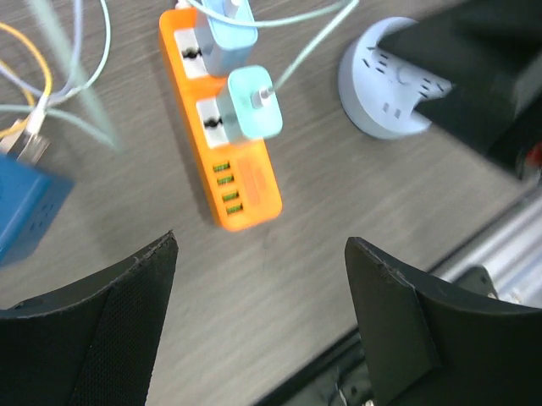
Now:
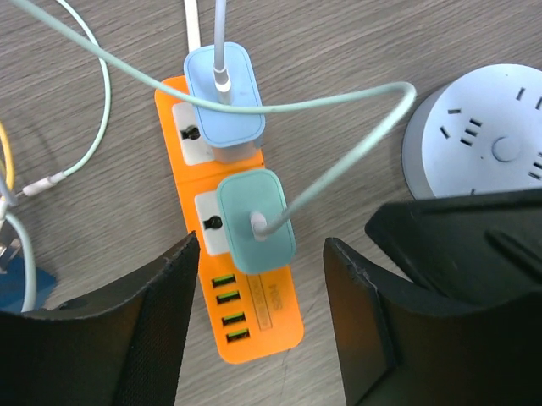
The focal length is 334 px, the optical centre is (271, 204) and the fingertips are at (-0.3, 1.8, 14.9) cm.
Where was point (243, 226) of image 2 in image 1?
[248, 102]
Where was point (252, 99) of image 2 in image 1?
[247, 17]
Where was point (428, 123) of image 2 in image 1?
[355, 57]
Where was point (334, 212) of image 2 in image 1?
[294, 125]
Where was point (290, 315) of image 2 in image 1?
[271, 193]
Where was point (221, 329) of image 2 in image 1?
[222, 204]
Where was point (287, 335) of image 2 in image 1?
[270, 208]
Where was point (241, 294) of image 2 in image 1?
[235, 177]
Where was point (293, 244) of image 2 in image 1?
[280, 117]
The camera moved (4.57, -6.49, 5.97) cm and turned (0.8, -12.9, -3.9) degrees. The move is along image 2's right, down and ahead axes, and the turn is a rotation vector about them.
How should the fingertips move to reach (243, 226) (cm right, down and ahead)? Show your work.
Same point in image 1: (248, 102)
Lens distortion: small
With the camera's turn undone = (248, 102) rotated by (-0.8, 12.9, 3.9) degrees = (330, 107)
Disparity in y = 107 - 226 = -119 px
Pixels from centre = 107 - 204 = -97 px
Depth = (focal length * move down - pixels from centre * move ahead) / disparity = (334 * (-6.49) - (-97) * 5.97) / (-119) = (-2167.66 - (-579.09)) / (-119) = -1588.57 / (-119) = 13.3 cm
Right of the camera = (x - centre x) * depth / focal length = (243 - 271) * 13.3 / 334 = -1.1 cm
Down from the camera = (y - centre y) * depth / focal length = (226 - 204) * 13.3 / 334 = 0.9 cm
From the fingertips = (right, down, depth) - fingertips = (-1.1, 0.9, 13.3) - (-0.3, 1.8, 14.9) = (-0.8, -0.9, -1.6) cm
Between the fingers? maybe
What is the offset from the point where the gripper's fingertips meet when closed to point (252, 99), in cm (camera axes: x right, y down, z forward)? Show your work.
Same point in image 1: (247, 17)
Lens distortion: small
With the camera's turn undone = (247, 17) rotated by (-0.8, 12.9, 3.9) degrees = (335, 22)
Disparity in x = 335 - 252 = 83 px
Pixels from centre = 335 - 271 = 64 px
Depth = (focal length * move right - pixels from centre * move ahead) / disparity = (334 * 4.57 - 64 * 5.97) / 83 = (1526.38 - 382.08) / 83 = 1144.3 / 83 = 13.8 cm
Right of the camera = (x - centre x) * depth / focal length = (252 - 271) * 13.8 / 334 = -0.8 cm
Down from the camera = (y - centre y) * depth / focal length = (99 - 204) * 13.8 / 334 = -4.3 cm
From the fingertips = (right, down, depth) - fingertips = (-0.8, -4.3, 13.8) - (-0.3, 1.8, 14.9) = (-0.5, -6.1, -1.1) cm
Between the fingers? no
